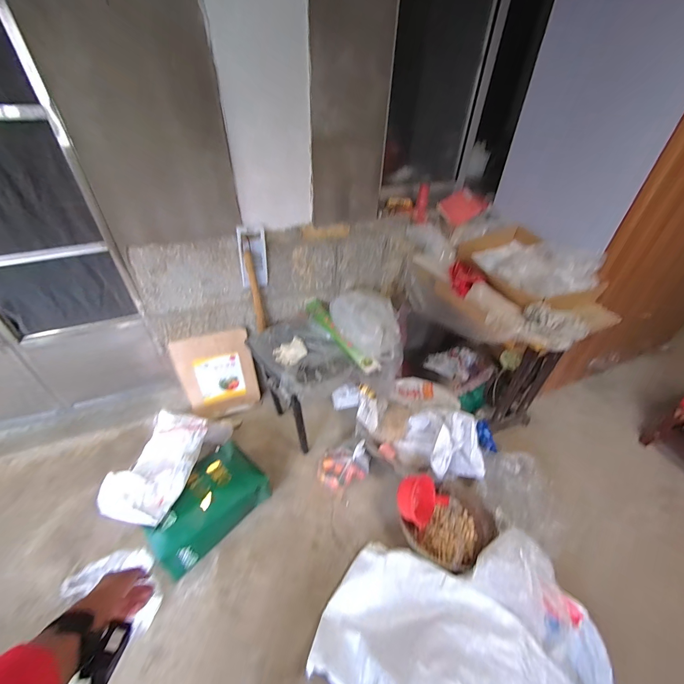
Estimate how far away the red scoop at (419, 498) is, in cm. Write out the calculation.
Opposite edges: (433, 480), (400, 516)
Actual span ~ 19.2 cm
Apparent span = sqrt((433 - 400)**2 + (516 - 480)**2) = 49 px
Focal length ~ 310 px
Depth = focal length * actual span / apparent span = 310 * 19.2 / 49 = 121.5 cm
